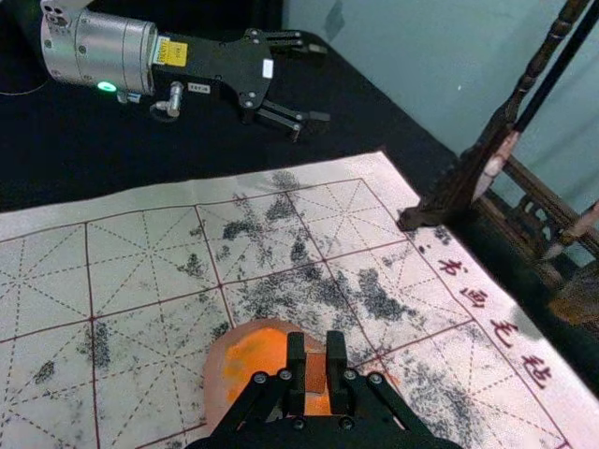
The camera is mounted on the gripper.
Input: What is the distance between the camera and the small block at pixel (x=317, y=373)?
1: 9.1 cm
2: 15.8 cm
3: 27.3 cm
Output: 2
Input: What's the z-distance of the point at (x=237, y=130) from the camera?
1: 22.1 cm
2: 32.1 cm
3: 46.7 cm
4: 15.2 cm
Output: 3
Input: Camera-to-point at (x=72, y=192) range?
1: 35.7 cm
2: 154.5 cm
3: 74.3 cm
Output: 1
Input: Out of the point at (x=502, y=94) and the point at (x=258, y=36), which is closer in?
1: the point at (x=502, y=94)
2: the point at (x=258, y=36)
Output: 2
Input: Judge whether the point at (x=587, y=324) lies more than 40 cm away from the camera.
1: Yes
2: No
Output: 2
